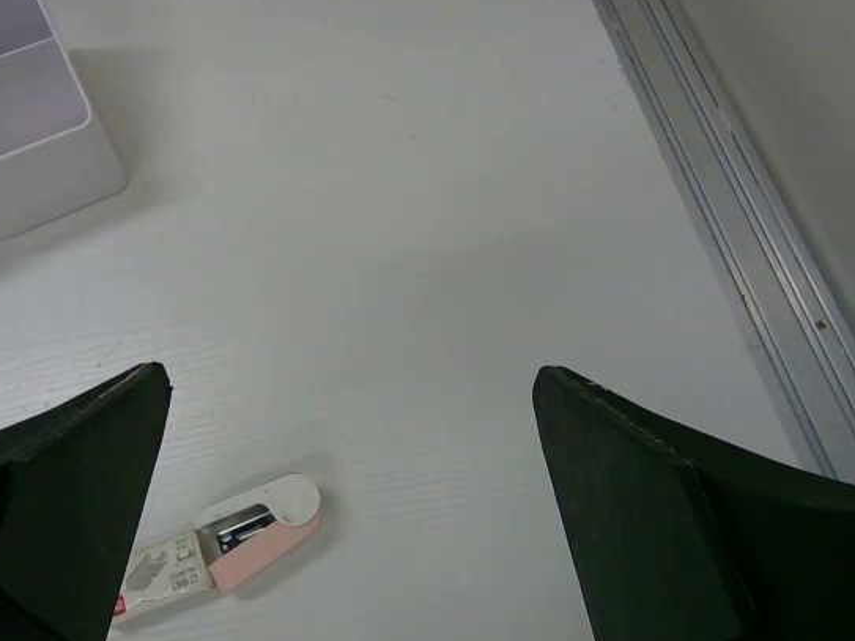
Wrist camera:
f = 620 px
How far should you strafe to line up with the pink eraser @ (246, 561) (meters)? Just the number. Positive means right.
-0.049
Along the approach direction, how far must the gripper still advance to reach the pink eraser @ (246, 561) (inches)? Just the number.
0.6
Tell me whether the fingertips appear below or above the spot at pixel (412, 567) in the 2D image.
above
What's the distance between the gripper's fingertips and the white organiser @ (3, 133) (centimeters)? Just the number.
33.4
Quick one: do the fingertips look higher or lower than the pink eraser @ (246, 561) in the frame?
higher
